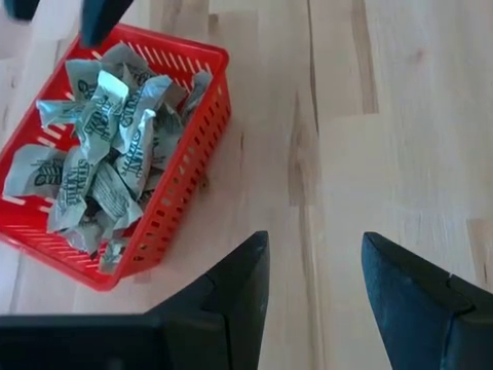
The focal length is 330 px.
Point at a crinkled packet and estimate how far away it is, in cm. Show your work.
Location: (33, 179)
Endpoints: (30, 194), (40, 145)
Size in the image = sqrt((40 - 30)**2 + (194 - 145)**2) = 50 px
True size ~ 3.2 cm
Distance = focal length * true size / size in the image = 330 * 3.2 / 50 = 21.1 cm
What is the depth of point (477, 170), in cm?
21.2
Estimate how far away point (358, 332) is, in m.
0.20
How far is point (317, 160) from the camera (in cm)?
23.0
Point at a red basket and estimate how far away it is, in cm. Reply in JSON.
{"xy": [8, 217], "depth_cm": 20.6}
